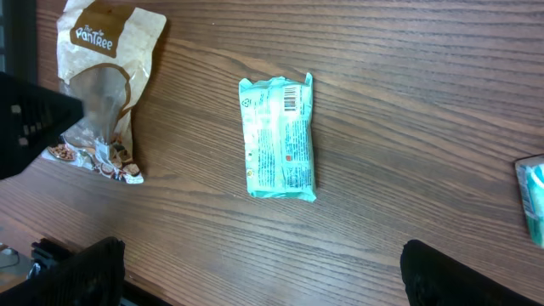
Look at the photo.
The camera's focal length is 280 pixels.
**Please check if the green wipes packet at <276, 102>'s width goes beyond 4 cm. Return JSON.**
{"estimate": true}

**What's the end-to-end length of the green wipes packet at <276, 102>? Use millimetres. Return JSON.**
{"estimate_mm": 125}

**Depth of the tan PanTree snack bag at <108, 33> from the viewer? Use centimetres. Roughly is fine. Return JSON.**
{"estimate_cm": 31}

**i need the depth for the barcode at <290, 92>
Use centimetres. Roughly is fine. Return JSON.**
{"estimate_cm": 27}

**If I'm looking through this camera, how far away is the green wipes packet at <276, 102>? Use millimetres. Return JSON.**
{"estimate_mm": 273}

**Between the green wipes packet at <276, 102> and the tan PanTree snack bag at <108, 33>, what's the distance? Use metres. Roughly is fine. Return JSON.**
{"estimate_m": 0.21}

